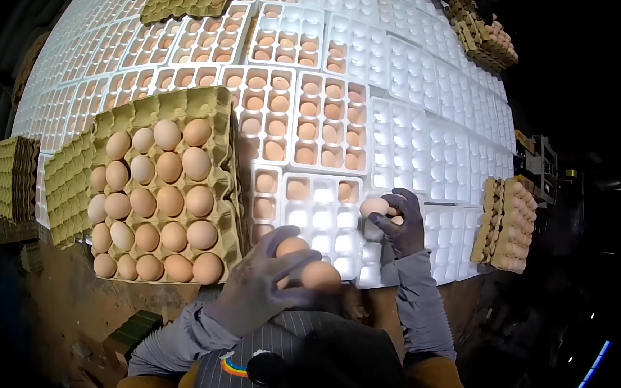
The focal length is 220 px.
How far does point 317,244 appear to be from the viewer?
52.2cm

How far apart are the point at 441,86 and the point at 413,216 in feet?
1.659

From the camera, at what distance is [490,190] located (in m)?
0.573

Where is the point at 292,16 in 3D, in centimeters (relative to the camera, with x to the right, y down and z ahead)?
(-4.8, -49.4, 47.0)

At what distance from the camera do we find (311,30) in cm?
48.1

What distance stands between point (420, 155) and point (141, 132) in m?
0.633

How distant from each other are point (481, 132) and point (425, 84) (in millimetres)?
285

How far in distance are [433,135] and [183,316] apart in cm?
69.5

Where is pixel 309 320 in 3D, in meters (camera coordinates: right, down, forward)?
(-0.001, 0.171, 0.265)

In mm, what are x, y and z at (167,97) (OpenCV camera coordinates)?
(-226, -152, 270)

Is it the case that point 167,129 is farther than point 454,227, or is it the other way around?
point 454,227

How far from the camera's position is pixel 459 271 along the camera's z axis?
56.8cm

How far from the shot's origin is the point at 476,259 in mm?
560

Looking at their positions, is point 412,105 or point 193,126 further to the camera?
point 412,105

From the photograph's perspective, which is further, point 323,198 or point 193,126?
point 323,198

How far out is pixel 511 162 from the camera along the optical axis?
631 mm

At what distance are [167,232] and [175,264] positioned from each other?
0.152 feet

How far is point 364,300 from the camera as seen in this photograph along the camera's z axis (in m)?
1.311

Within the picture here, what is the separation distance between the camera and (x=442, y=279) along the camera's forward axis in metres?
0.549

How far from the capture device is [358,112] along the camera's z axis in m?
0.526

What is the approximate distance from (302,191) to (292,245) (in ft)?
0.749
